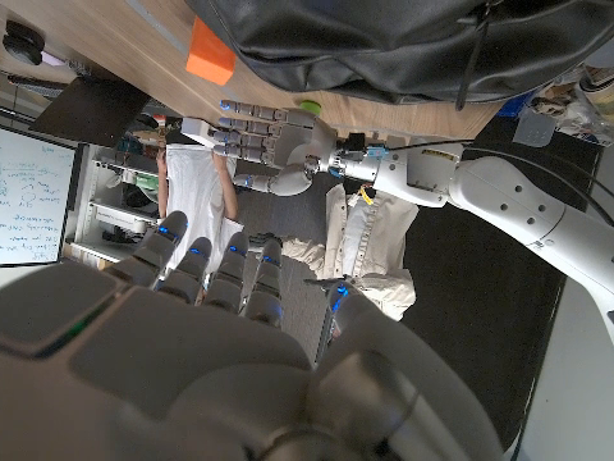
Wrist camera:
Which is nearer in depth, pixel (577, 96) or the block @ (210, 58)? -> The block @ (210, 58).
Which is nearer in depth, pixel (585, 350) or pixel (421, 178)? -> Pixel (421, 178).
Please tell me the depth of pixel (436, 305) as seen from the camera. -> 1.72 meters.
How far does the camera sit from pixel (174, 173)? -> 1.63 meters.
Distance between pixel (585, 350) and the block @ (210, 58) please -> 1.76 meters.
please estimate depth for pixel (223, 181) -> 1.69 meters.
